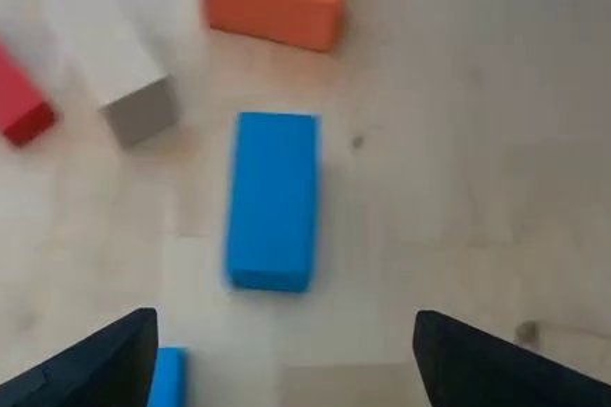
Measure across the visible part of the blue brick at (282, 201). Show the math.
Real size ≈ 2.8 cm
Endpoints: (229, 197), (317, 204)
Size in pixels = √((317 − 229)² + (204 − 197)²) = 88 px
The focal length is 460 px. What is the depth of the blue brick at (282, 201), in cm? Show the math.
Distance from the camera = focal length × real size ÷ size in pixels = 460 × 2.8 ÷ 88 = 14.6 cm
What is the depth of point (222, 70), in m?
0.195
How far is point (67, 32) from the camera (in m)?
0.169
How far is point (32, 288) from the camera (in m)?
0.172
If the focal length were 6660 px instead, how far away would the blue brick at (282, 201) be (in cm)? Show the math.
Distance from the camera = focal length × real size ÷ size in pixels = 6660 × 2.8 ÷ 88 = 211.9 cm
